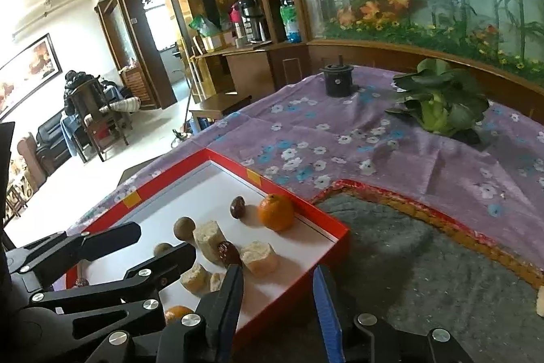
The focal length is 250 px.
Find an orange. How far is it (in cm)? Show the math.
Location: (275, 209)
Endpoints: (275, 194), (275, 231)
Span in the image = 231 - 194 = 37 px
Real span ≈ 3.3 cm
Distance from the camera = focal length * real span / span in the image = 250 * 3.3 / 37 = 22.3 cm
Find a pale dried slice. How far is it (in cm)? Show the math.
Location: (259, 257)
Endpoints: (250, 243), (269, 273)
Span in the image = sqrt((269 - 250)^2 + (273 - 243)^2) = 36 px
Real span ≈ 3.0 cm
Distance from the camera = focal length * real span / span in the image = 250 * 3.0 / 36 = 20.8 cm
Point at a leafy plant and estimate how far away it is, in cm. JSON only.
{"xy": [443, 98], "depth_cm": 26.8}
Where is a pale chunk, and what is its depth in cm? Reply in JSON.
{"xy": [194, 279], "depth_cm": 19.4}
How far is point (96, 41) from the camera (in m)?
2.77
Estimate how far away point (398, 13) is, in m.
0.82
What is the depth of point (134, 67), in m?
3.01
